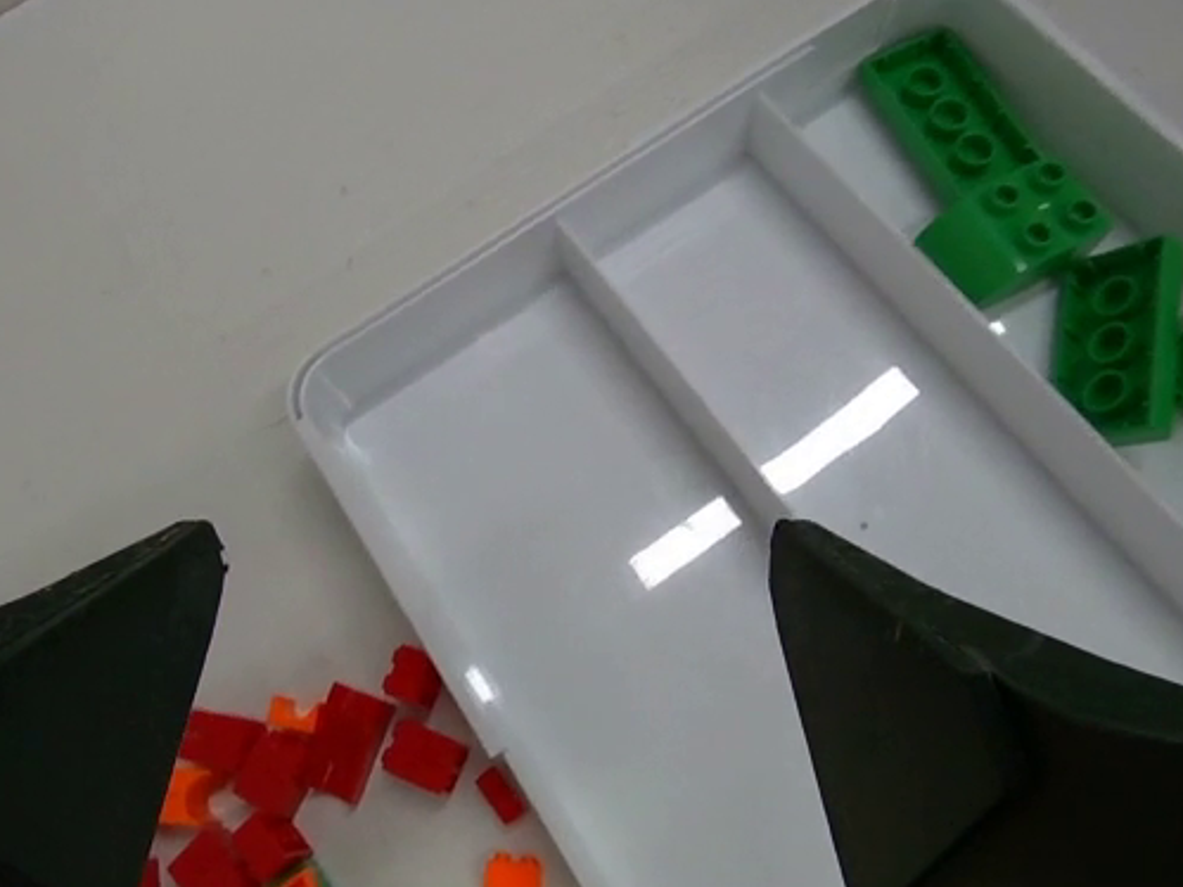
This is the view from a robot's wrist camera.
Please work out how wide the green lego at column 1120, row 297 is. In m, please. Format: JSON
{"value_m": 0.035}
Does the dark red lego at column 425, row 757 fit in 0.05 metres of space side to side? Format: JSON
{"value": true}
